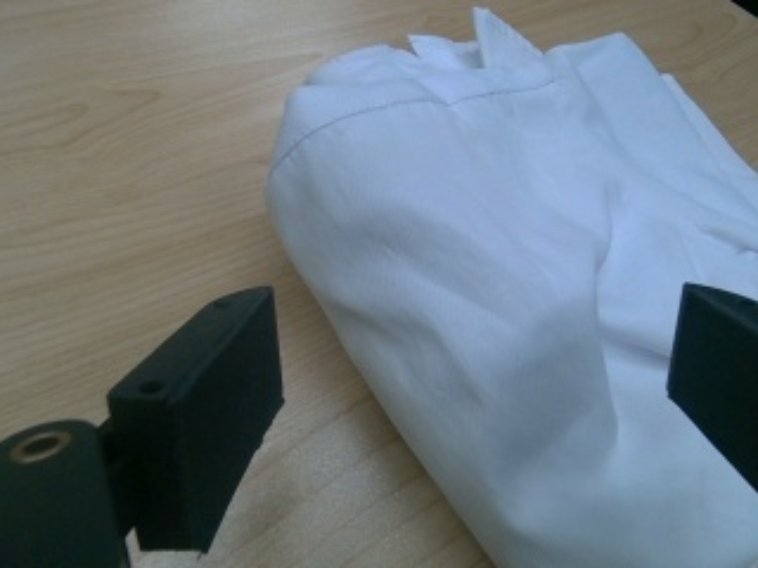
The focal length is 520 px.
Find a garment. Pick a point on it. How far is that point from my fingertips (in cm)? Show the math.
Where the fingertips would meet: pixel (466, 318), depth ~ 11.4 cm
Garment: pixel (512, 294), depth ~ 11.4 cm
Ahead = object depth - fingertip depth = 11.4 - 11.4 = 0.0 cm
Right of the fingertips ~ 1.1 cm
Down from the fingertips ~ -0.5 cm
Distance = sqrt(ahead**2 + right**2 + down**2) = sqrt(0.0**2 + 1.1**2 + (-0.5)**2) = 1.2 cm
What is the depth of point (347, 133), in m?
0.124
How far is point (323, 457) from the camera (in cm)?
13.6
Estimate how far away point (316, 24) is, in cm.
24.6
